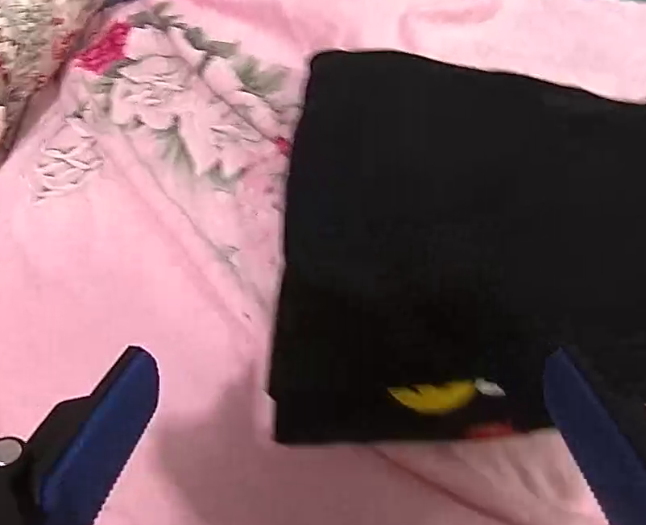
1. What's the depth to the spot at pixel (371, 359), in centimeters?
19.9 cm.
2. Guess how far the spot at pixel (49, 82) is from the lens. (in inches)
13.6 in.
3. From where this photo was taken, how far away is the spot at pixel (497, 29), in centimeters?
35.3 cm.
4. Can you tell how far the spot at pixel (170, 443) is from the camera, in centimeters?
19.9 cm.
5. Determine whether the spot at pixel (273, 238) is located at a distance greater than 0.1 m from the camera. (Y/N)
Y.
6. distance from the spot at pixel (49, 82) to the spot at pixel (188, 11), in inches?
5.2 in.
